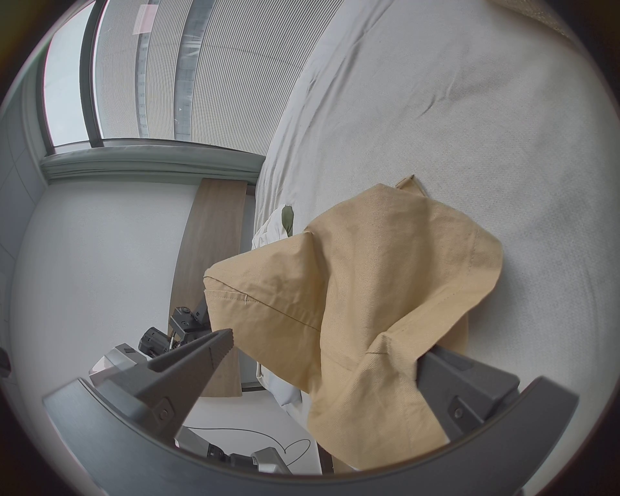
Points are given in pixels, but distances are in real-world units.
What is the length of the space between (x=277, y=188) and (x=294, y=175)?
0.518 feet

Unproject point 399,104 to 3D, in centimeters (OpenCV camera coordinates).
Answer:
(11.1, -17.6, 15.1)

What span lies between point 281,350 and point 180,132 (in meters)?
1.605

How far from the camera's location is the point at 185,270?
0.855 m

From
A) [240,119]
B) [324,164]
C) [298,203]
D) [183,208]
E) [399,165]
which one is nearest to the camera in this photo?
[399,165]

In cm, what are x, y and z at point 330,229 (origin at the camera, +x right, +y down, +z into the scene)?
(2.0, -1.8, 16.3)

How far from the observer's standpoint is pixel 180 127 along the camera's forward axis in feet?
2.952

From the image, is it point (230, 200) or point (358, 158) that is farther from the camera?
point (230, 200)

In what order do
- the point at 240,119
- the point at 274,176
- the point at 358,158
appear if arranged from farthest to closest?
the point at 240,119
the point at 274,176
the point at 358,158

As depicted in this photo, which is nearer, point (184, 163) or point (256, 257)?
point (256, 257)

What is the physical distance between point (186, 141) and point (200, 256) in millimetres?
929

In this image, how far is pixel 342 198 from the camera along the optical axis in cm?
25.8

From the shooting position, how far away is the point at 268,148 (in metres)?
1.170

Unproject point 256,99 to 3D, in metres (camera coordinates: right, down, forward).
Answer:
(-0.347, -0.976, 0.847)

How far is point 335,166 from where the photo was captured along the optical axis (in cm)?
28.1

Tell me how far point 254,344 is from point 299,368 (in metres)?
0.051

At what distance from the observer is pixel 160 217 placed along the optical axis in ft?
3.192

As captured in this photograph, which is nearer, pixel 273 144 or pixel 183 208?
pixel 273 144

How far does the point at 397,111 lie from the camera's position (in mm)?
155

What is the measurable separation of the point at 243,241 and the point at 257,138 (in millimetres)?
785

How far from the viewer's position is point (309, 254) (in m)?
0.188

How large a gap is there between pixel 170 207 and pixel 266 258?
1.368 metres

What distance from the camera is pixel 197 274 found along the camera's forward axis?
874 mm
